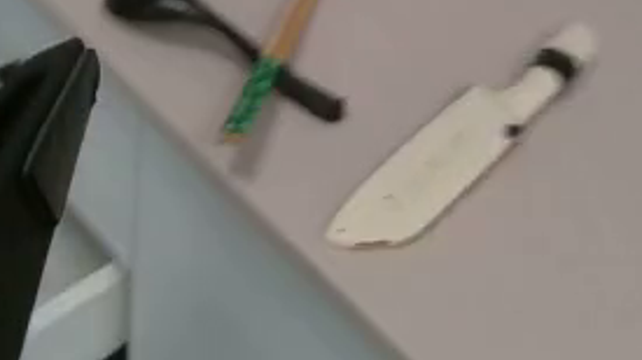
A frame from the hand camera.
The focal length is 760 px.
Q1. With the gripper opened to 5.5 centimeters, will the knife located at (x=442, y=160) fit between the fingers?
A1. yep

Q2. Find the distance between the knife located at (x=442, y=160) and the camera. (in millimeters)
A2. 426 millimeters

